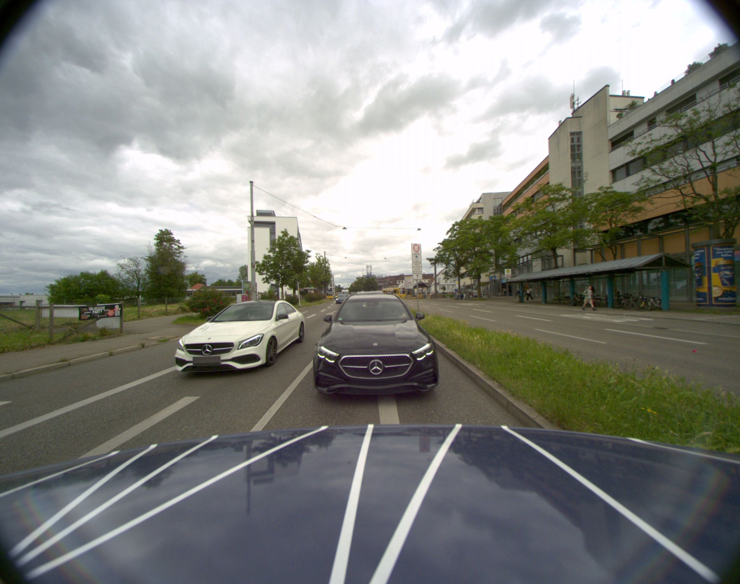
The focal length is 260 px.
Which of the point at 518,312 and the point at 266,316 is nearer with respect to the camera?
the point at 266,316

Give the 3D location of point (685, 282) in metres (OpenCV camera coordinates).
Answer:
(25.25, -1.02, 20.88)

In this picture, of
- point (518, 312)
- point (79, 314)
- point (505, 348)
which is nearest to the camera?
point (505, 348)

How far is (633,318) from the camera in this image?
15210mm

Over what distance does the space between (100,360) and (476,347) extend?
31.6 feet

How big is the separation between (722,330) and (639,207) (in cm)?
1647

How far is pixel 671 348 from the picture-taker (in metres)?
7.61

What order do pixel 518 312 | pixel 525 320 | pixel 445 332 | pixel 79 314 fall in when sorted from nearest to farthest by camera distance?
pixel 445 332, pixel 79 314, pixel 525 320, pixel 518 312

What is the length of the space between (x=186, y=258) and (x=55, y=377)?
190 feet

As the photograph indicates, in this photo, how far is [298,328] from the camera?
787 centimetres

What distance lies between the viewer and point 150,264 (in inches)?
1877

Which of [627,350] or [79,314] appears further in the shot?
[79,314]

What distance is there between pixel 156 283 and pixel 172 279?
2.32 m

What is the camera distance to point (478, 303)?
32910 millimetres

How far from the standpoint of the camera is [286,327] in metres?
6.90

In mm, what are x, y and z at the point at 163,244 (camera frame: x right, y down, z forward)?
(-40993, -9977, 51252)

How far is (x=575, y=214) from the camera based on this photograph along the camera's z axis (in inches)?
1075

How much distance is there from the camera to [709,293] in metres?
15.0

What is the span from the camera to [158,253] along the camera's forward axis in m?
46.2

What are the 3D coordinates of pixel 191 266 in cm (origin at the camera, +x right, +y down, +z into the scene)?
(-3397, -534, 4902)

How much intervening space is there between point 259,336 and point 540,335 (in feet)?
32.2

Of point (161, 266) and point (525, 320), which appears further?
point (161, 266)

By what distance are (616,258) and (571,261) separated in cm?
1229
